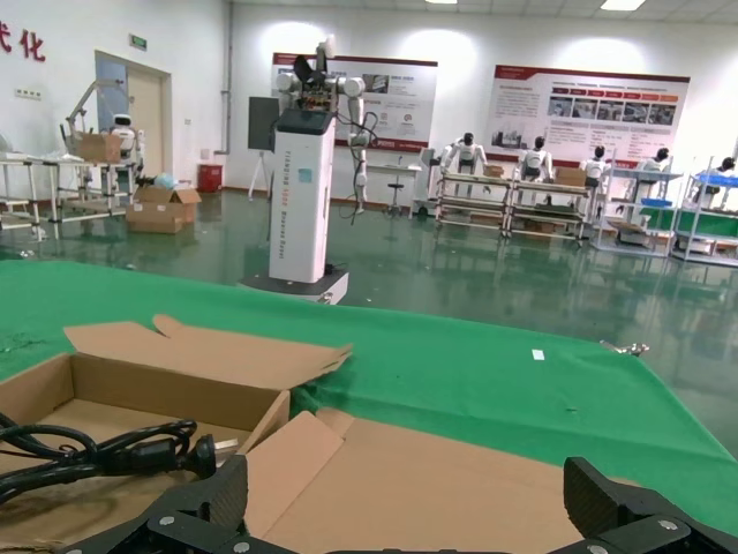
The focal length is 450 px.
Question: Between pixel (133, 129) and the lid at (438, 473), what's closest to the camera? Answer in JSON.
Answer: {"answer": "lid at (438, 473)"}

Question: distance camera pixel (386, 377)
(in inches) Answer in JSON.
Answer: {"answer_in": 23.3}

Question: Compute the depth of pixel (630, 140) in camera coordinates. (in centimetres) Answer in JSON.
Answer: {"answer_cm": 612.5}

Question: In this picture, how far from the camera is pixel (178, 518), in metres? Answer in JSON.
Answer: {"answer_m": 0.109}

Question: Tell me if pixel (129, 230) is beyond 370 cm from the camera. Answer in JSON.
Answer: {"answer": true}

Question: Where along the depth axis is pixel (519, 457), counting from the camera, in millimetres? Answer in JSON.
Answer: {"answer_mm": 449}

